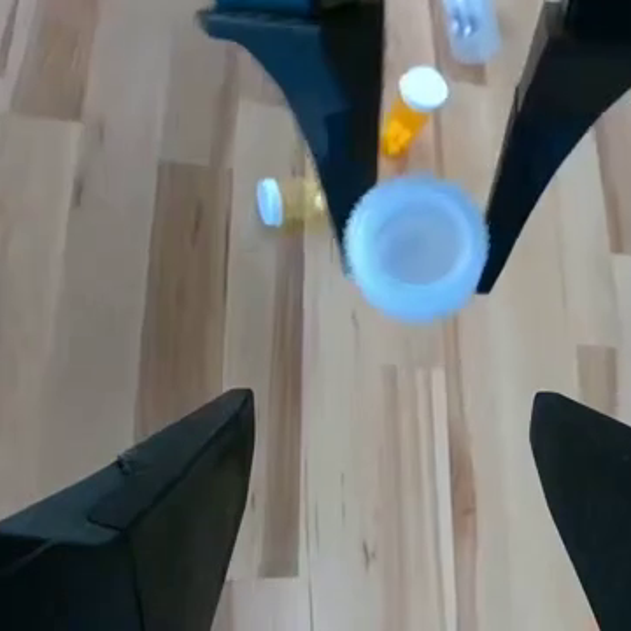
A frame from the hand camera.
Scanning sideways across the image, starting from which edge, right or left, would the white cap at (416,235) turn up sooner?
a) right
b) left
a)
Is the left half of the image free of the bottle at (425,90)?
a) no
b) yes
b)
